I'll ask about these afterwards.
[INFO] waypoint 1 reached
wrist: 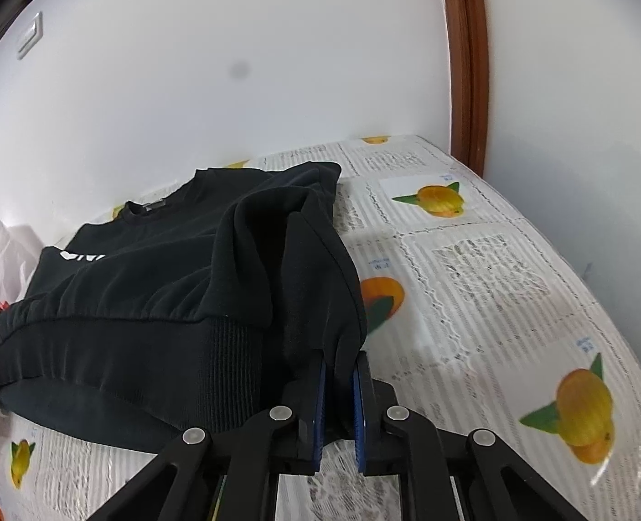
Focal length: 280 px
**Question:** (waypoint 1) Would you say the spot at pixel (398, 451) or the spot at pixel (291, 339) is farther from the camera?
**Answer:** spot at pixel (291, 339)

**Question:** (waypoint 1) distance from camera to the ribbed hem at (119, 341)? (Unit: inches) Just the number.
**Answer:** 5.9

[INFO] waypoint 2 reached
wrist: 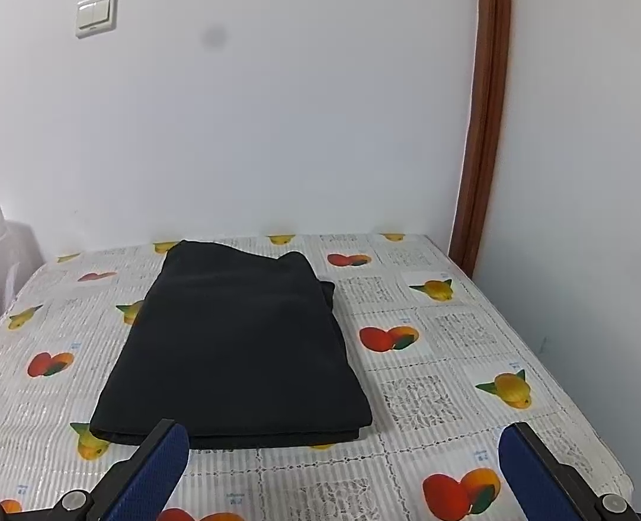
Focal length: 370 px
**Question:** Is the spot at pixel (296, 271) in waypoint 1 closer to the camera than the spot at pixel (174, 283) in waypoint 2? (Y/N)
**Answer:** Y

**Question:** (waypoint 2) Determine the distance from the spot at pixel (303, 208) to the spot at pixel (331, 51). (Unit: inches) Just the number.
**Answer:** 13.3

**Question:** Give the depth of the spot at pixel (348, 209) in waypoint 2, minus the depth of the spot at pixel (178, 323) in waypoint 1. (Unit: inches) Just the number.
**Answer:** 25.7

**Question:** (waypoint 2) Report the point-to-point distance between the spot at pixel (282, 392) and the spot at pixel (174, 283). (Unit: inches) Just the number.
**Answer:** 9.9

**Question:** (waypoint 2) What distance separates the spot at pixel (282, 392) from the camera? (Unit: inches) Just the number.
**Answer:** 13.7

